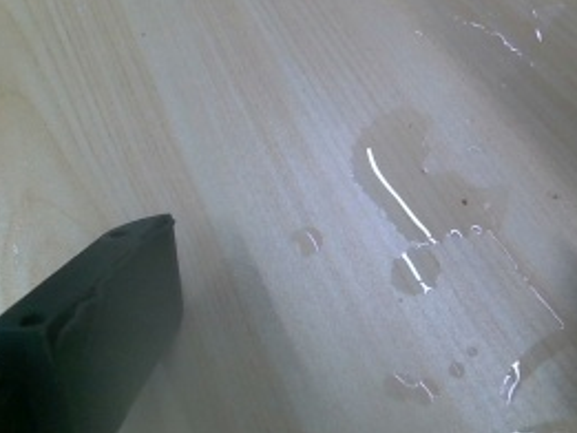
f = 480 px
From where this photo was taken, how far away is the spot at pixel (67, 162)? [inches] 4.9
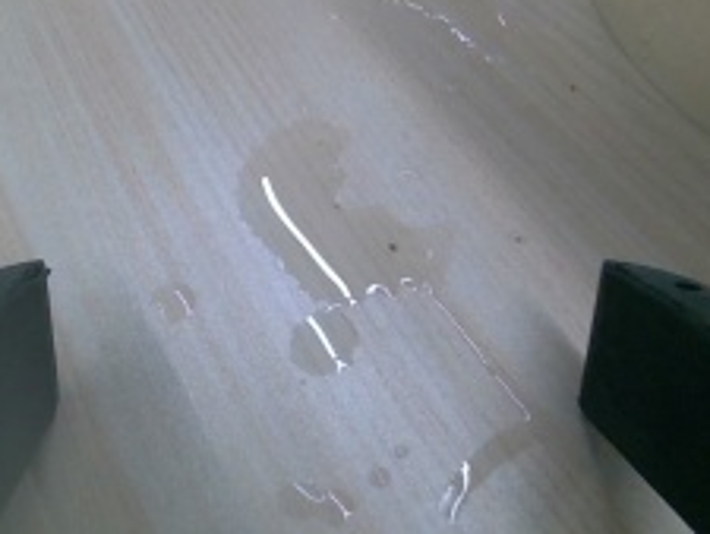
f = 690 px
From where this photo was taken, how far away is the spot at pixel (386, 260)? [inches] 4.6
